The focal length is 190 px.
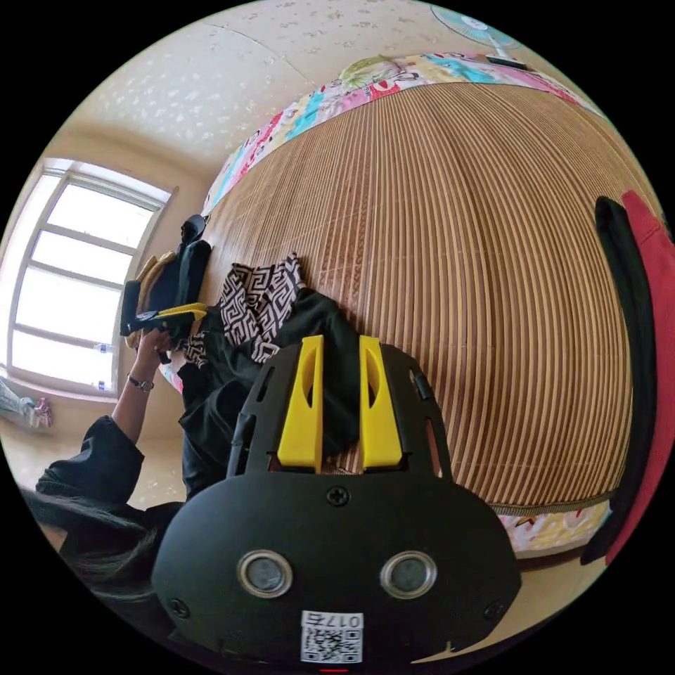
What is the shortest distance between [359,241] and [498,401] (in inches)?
9.18

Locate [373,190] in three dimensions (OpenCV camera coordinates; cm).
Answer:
(5.4, -22.5, 23.5)

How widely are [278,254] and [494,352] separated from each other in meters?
0.357

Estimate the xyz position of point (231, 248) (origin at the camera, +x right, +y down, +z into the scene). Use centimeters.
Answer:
(-30.0, -27.0, 47.4)

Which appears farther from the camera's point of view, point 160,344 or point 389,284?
point 160,344

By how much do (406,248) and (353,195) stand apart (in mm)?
149

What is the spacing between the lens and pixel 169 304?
1.716 feet

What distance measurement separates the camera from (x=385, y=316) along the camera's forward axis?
7.78 inches

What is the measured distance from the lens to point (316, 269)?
0.877 feet

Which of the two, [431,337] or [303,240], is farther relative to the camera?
[303,240]

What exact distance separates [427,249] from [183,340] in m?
0.761

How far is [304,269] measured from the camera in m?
0.281

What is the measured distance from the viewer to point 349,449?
0.195 m

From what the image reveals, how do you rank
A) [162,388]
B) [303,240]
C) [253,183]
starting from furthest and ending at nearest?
[162,388]
[253,183]
[303,240]

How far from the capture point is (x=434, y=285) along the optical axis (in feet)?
0.568

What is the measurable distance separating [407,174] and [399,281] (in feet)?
0.590

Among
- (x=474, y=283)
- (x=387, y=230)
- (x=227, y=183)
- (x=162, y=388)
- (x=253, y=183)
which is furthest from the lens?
(x=162, y=388)

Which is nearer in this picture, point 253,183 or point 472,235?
point 472,235

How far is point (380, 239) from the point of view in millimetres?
216

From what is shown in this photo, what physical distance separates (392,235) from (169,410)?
83.88 inches

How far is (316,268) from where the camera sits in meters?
0.268

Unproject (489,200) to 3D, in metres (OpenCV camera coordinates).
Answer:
(0.171, -0.161, 0.144)

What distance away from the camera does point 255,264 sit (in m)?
0.371
